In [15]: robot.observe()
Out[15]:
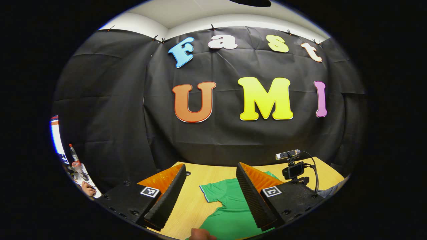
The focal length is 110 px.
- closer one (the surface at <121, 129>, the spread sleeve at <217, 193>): The spread sleeve at <217, 193>
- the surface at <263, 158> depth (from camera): 56.5 cm
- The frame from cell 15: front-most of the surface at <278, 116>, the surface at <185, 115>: The surface at <278, 116>
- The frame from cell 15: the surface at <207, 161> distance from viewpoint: 65.6 cm
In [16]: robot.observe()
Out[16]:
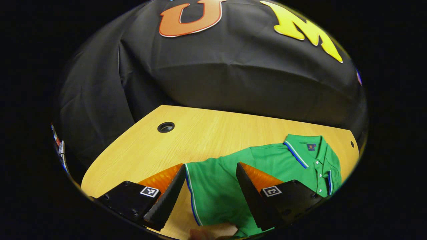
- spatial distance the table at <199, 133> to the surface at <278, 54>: 32.9 cm
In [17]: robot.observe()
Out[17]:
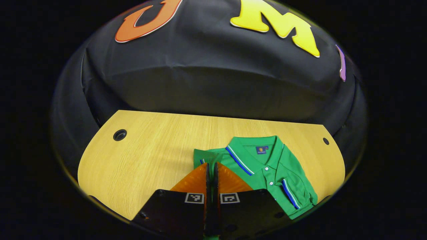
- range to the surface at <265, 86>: 25.6 cm
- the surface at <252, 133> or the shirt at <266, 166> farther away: The surface at <252, 133>
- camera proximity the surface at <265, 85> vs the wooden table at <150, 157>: The wooden table at <150, 157>
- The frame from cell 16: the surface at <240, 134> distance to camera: 24.3 cm
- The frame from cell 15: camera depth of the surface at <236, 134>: 59.8 cm
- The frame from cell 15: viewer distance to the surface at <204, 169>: 59.4 cm
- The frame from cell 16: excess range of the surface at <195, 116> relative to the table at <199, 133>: 7.0 cm
